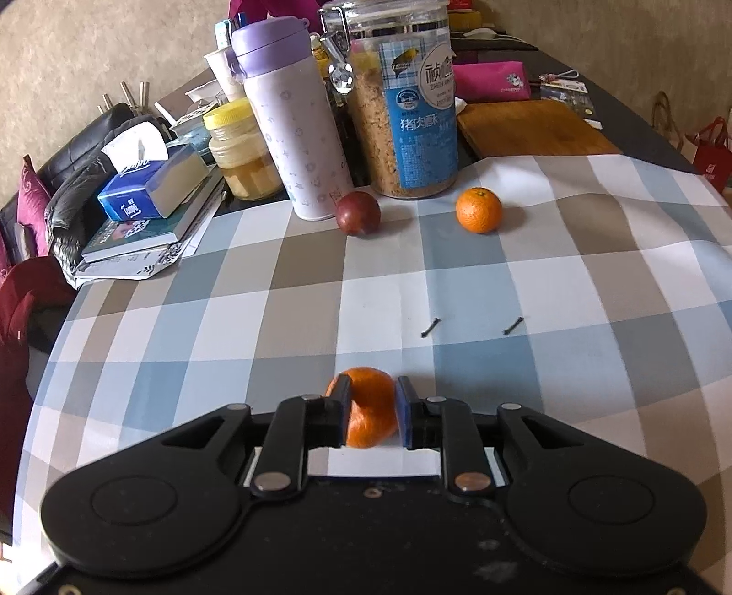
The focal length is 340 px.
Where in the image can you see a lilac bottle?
(298, 128)

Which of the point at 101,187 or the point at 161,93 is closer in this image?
the point at 101,187

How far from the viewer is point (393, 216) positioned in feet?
0.973

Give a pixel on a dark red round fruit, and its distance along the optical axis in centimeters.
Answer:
[358,212], 26.8 centimeters

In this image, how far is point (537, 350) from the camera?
0.643 ft

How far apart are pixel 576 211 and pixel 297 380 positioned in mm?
264

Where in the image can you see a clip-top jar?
[411, 114]

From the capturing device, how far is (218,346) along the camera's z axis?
0.247 metres

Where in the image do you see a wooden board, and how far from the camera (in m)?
[525, 125], 0.334 m

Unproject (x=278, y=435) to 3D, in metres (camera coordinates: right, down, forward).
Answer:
(-0.022, 0.031, 0.071)

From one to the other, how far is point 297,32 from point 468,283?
0.752ft

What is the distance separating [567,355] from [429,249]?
132 millimetres

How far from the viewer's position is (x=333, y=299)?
0.828ft

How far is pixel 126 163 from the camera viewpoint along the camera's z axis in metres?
0.363

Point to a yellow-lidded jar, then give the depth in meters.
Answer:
[242,151], 0.309 meters

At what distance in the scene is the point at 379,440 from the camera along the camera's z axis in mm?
149

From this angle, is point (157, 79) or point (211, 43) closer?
point (211, 43)

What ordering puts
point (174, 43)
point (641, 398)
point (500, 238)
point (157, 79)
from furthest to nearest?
point (157, 79)
point (174, 43)
point (500, 238)
point (641, 398)

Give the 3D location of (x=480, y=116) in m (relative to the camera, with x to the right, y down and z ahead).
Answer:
(0.129, -0.226, 0.362)

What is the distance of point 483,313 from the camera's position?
0.220m

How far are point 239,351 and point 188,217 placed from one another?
0.724ft

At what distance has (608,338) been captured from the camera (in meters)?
0.187
